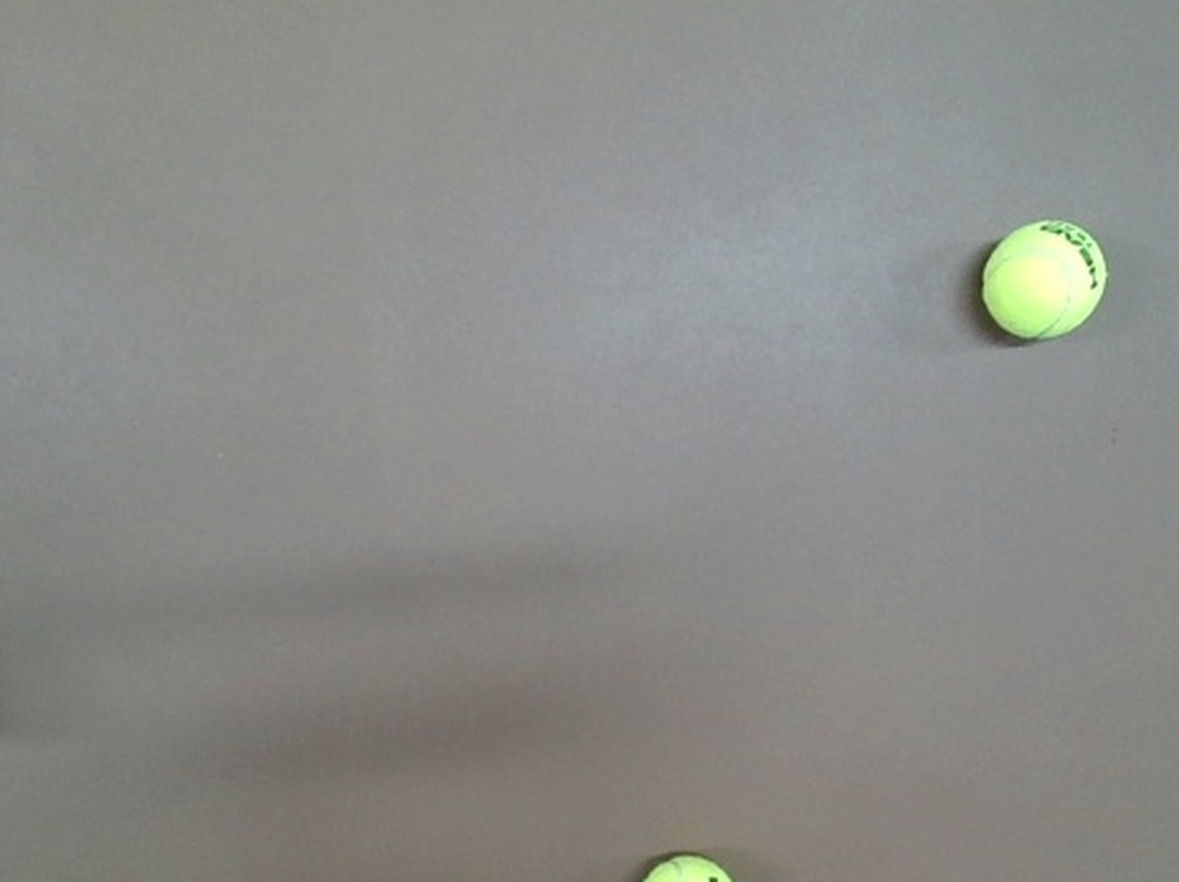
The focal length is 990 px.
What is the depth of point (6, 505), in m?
0.653
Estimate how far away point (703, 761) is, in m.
0.675
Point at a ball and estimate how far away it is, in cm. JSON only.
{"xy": [1045, 269], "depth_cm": 55.7}
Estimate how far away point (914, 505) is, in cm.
64.0
